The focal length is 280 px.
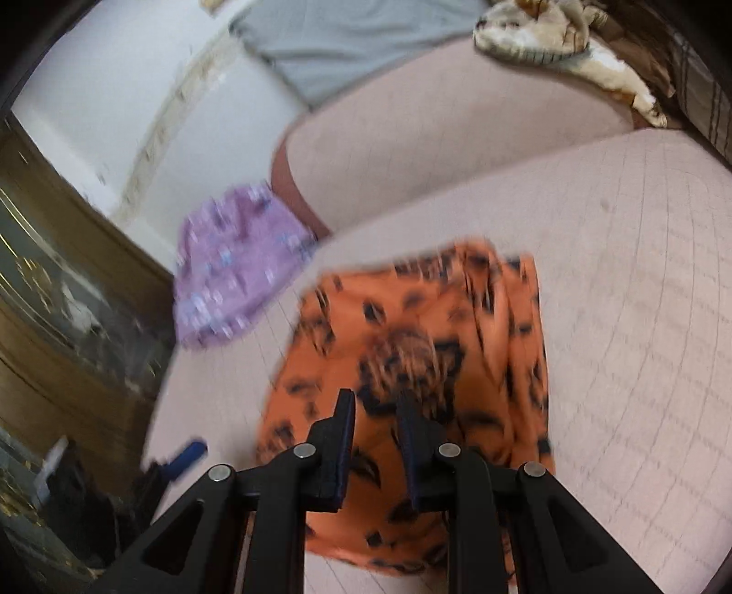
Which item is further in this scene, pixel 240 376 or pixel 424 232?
pixel 240 376

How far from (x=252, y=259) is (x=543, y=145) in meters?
0.577

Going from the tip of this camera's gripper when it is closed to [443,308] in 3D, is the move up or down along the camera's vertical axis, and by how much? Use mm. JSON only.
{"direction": "up", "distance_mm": 44}

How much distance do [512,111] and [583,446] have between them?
0.439 m

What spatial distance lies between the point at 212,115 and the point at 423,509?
94.7cm

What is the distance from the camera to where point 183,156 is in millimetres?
662

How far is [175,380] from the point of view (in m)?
0.620

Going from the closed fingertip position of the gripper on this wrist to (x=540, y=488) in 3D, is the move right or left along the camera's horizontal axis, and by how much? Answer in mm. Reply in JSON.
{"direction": "right", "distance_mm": 42}

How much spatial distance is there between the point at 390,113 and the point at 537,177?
0.816ft

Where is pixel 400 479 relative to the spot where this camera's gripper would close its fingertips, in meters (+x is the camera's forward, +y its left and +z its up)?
(0.015, -0.016, -0.055)

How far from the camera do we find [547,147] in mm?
315

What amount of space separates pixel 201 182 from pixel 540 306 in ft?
3.349

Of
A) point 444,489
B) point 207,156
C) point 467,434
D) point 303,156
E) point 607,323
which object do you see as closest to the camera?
point 444,489

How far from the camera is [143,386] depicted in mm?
852

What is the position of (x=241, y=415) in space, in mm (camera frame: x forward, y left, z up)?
(365, 190, -139)

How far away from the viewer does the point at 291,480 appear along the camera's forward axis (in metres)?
0.061

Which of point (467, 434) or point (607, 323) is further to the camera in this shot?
point (607, 323)

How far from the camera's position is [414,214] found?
0.405 meters

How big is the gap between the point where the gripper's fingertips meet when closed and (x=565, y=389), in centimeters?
14.9

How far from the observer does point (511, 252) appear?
0.261m

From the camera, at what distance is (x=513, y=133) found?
1.055ft

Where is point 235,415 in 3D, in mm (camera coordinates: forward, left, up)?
(374, 205, -143)

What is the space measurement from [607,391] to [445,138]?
0.401m

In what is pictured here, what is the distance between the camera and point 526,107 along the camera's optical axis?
11.22 inches

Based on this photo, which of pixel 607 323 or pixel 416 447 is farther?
pixel 607 323

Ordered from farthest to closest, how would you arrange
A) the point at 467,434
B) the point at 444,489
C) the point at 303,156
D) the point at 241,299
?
the point at 241,299 > the point at 303,156 > the point at 467,434 > the point at 444,489

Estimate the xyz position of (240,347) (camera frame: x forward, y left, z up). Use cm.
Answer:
(47.5, 23.8, -4.9)
